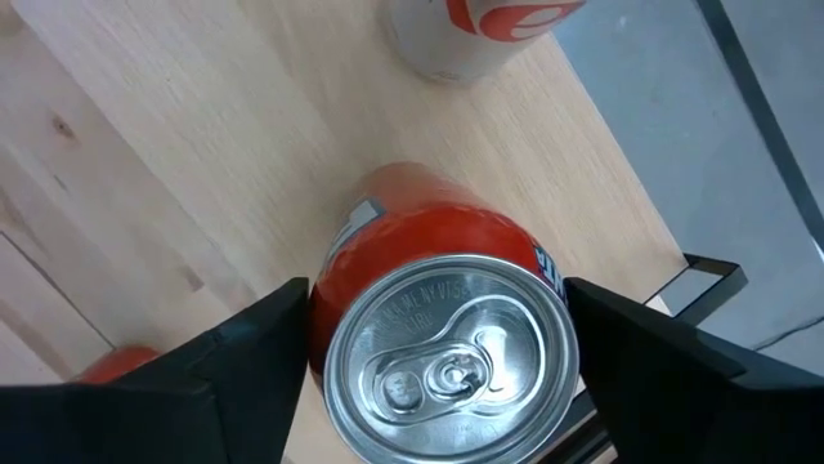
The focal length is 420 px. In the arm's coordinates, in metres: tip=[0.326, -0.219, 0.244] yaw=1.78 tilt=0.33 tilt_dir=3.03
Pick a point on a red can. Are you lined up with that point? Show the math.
Red can: at (419, 218)
Spot straight below the gripper: (452, 301)
Offset right in the image ≈ -0.011 m
Offset up in the image ≈ 0.022 m
Image right, in the arm's axes = (cos(yaw), sin(yaw)) = (cos(1.78), sin(1.78)) = (-0.208, 0.978)
Image up, in the arm's axes = (-sin(yaw), cos(yaw)) = (-0.978, -0.208)
Move = offset right * image right + offset up * image up = -0.011 * (-0.208, 0.978) + 0.022 * (-0.978, -0.208) = (-0.019, -0.015) m
New position = tip + move = (0.326, -0.219) + (-0.019, -0.015) = (0.307, -0.234) m
Distance to move = sqrt((-0.019)^2 + (-0.015)^2) = 0.024 m
Lined up (within 0.02 m)? 0.024 >= 0.02, so no
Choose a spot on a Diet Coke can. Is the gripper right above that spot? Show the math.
Diet Coke can: at (458, 36)
Spot straight below the gripper: (452, 301)
Offset right in the image ≈ 0.008 m
Offset up in the image ≈ 0.082 m
Image right, in the arm's axes = (cos(yaw), sin(yaw)) = (cos(1.78), sin(1.78)) = (-0.208, 0.978)
Image up, in the arm's axes = (-sin(yaw), cos(yaw)) = (-0.978, -0.208)
Move = offset right * image right + offset up * image up = 0.008 * (-0.208, 0.978) + 0.082 * (-0.978, -0.208) = (-0.082, -0.009) m
New position = tip + move = (0.326, -0.219) + (-0.082, -0.009) = (0.244, -0.228) m
Distance to move = sqrt((-0.082)^2 + (-0.009)^2) = 0.082 m
Lined up (within 0.02 m)? 0.082 >= 0.02, so no
